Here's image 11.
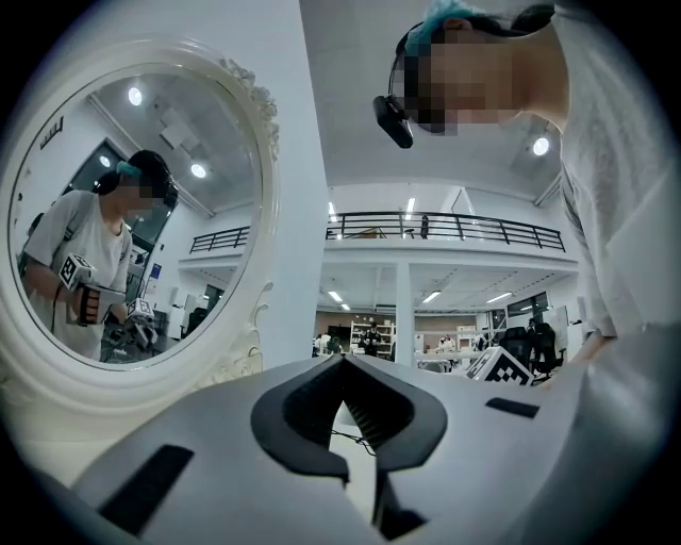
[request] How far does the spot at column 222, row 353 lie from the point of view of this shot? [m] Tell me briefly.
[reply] I'd say 0.25 m.
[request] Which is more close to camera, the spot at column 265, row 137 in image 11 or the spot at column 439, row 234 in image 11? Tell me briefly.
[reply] The spot at column 265, row 137 in image 11 is closer.
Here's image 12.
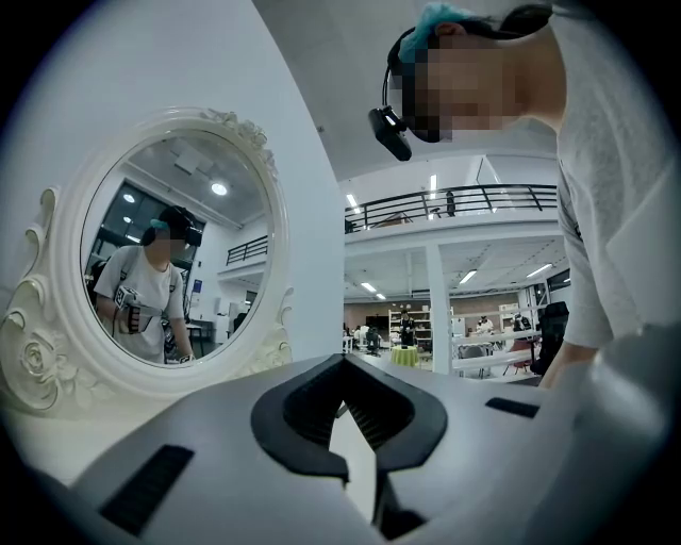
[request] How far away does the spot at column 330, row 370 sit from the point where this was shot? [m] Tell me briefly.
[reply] Around 0.09 m.
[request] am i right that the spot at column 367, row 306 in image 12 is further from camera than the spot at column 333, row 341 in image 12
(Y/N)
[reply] Y.
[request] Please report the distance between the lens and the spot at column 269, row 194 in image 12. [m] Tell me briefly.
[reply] The depth is 0.45 m.
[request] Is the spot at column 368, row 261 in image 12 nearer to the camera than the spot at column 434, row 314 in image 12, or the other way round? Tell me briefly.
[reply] The spot at column 434, row 314 in image 12 is nearer the lens.
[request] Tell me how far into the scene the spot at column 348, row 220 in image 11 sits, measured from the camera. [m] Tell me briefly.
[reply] I'd estimate 3.61 m.
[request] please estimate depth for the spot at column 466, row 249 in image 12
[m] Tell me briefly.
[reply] 2.75 m.
